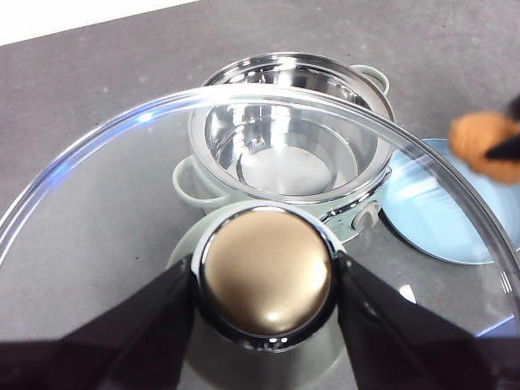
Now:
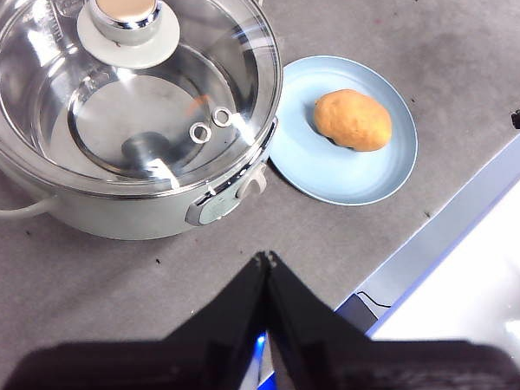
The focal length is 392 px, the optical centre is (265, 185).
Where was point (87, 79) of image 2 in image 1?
[254, 140]
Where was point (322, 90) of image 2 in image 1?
hidden
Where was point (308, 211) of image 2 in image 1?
[416, 264]
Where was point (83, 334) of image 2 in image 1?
hidden
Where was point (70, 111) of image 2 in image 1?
[239, 159]
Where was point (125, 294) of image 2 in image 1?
hidden
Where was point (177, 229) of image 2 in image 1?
hidden
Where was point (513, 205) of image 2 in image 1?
out of view
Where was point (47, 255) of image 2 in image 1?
hidden
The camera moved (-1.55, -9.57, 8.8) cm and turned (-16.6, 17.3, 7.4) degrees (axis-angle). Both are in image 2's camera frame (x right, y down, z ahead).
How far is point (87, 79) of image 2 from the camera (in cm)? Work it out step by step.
In image 1: (254, 140)
Lens distortion: small
Without the rotation = (254, 140) rotated by (16.6, -17.3, -7.4) degrees = (109, 21)
Disparity in y = 21 − 79 = -58 px
Pixels from centre = 21 − 185 = -164 px
Depth = (focal length × move down − pixels from centre × move ahead) / disparity = (392 × (-9.57) − (-164) × 8.8) / (-58) = (-3751.44 − (-1443.2)) / (-58) = -2308.24 / (-58) = 39.8 cm
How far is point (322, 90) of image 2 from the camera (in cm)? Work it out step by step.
In image 1: hidden, so can't triangulate
Depth by eye ≈ 49.8 cm
